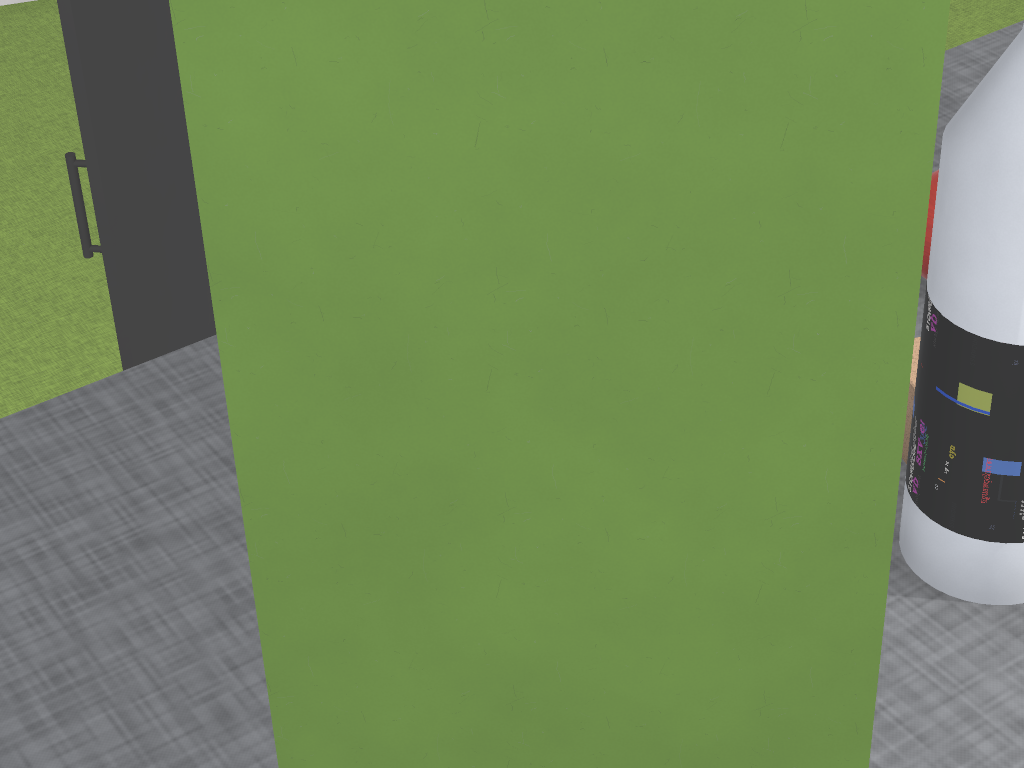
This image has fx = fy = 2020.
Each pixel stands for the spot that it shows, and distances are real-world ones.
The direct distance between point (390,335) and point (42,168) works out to 2.50 metres.
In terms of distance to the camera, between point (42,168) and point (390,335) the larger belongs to point (42,168).
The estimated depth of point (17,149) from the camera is 3.06 metres.
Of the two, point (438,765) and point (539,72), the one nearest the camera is point (539,72).
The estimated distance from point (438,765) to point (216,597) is 0.31 metres.
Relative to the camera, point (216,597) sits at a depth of 1.01 metres.
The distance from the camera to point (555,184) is 0.58 metres.
